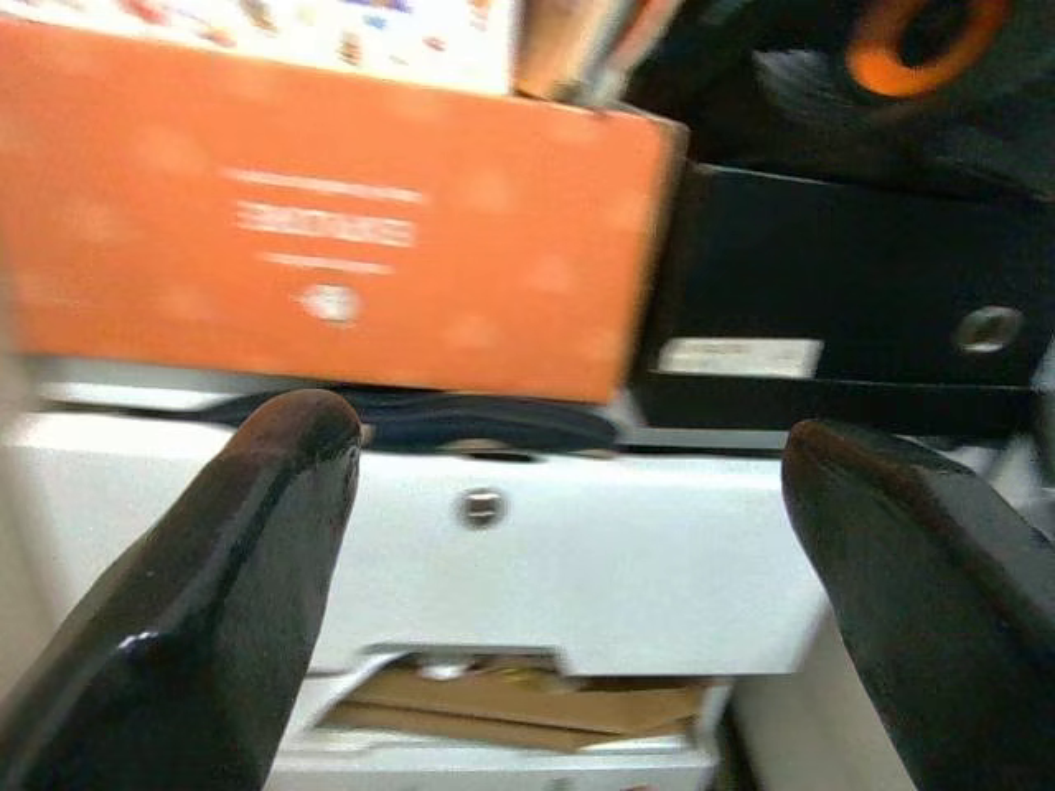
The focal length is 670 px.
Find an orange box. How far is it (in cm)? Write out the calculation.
Pixel: (312, 246)
Opposite edges: (297, 374), (342, 77)
Span in pixels = √((342 - 297)² + (374 - 77)²) = 300 px
Physical span ≈ 13.4 cm
Distance = focal length · physical span / span in pixels = 670 · 13.4 / 300 = 29.9 cm
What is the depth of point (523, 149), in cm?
28.0
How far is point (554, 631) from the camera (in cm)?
39.7
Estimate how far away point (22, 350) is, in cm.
30.9
